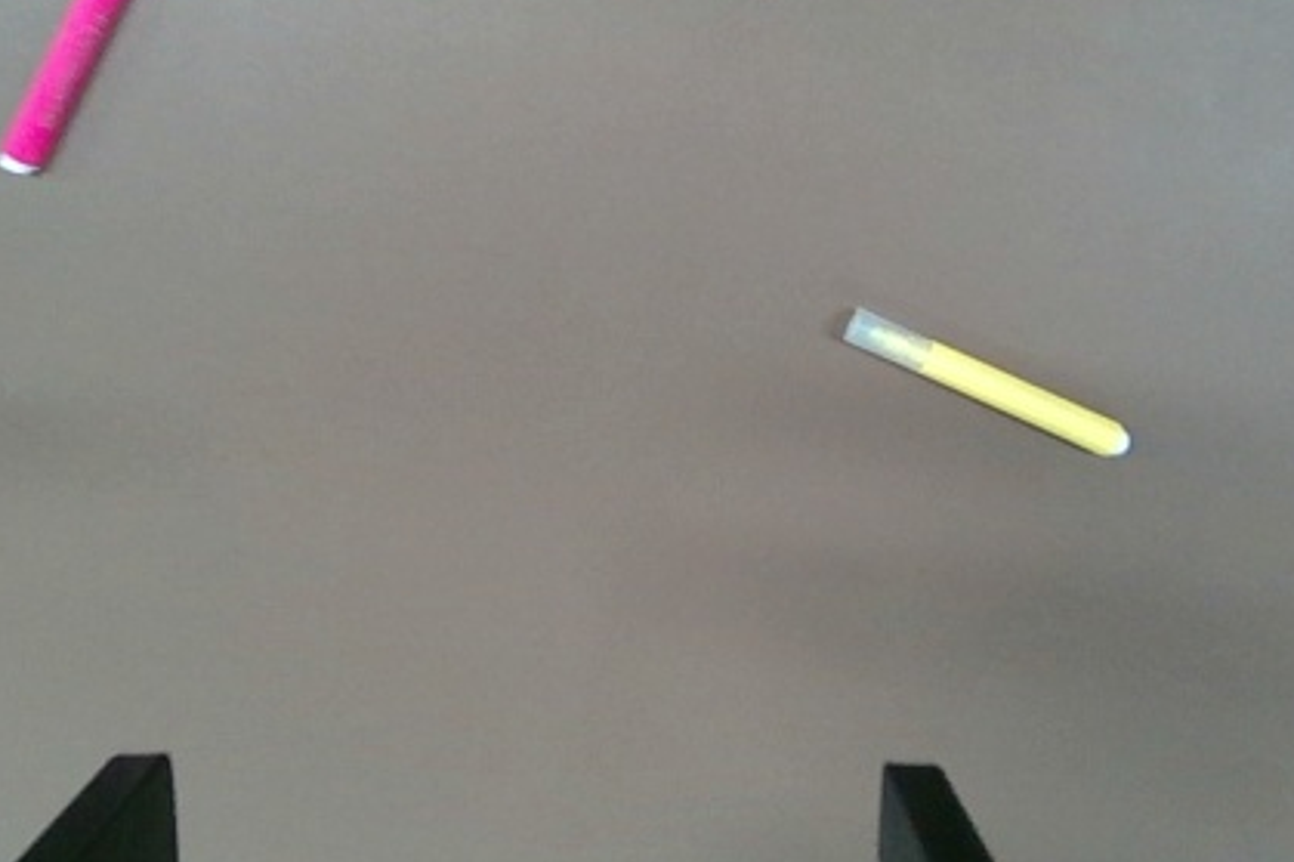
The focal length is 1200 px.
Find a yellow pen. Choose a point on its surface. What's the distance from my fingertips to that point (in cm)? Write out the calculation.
Where the fingertips would meet: at (540, 789), depth ~ 16.4 cm
Yellow pen: at (986, 384), depth ~ 51.9 cm
Forward = object depth - fingertip depth = 51.9 - 16.4 = 35.5 cm
Right of the fingertips ~ 17.0 cm
Down from the fingertips ~ -4.6 cm
Distance = sqrt(forward**2 + right**2 + down**2) = sqrt(35.5**2 + 17.0**2 + (-4.6)**2) = 39.6 cm
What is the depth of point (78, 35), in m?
0.495
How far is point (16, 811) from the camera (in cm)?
57.9
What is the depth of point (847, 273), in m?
0.517
